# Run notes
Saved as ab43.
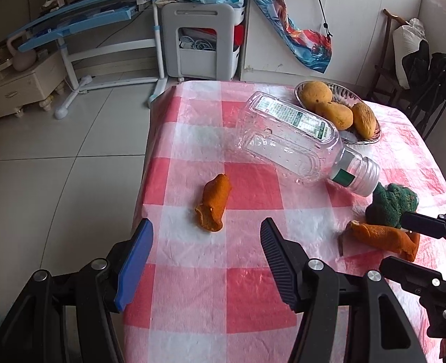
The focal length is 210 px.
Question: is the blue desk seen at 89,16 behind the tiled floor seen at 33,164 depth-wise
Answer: no

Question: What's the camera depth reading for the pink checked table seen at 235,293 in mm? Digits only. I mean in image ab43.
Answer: 151

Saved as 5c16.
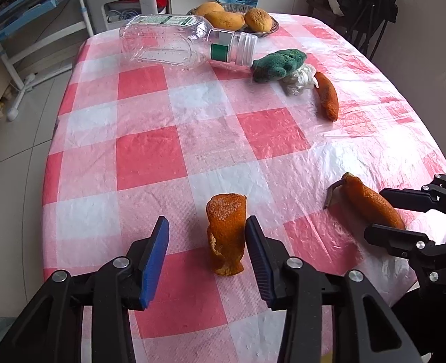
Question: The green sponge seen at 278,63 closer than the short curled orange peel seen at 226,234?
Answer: no

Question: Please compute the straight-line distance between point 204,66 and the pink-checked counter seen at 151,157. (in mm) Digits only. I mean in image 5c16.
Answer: 140

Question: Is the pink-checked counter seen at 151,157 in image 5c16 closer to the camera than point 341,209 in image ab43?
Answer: yes

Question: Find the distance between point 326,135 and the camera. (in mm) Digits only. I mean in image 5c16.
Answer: 192

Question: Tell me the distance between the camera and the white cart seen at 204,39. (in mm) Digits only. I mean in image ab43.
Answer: 877

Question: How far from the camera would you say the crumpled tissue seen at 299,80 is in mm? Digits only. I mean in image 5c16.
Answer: 208

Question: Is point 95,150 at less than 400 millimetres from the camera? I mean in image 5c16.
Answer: yes

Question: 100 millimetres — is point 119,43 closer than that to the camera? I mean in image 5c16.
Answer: no

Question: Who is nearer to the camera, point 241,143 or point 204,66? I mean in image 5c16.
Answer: point 241,143

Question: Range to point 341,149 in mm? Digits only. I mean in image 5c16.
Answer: 186

